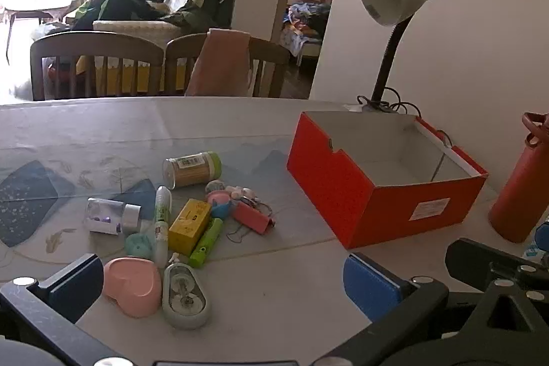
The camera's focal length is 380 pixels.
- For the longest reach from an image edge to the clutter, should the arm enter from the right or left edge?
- Right.
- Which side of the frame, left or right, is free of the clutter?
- Right.
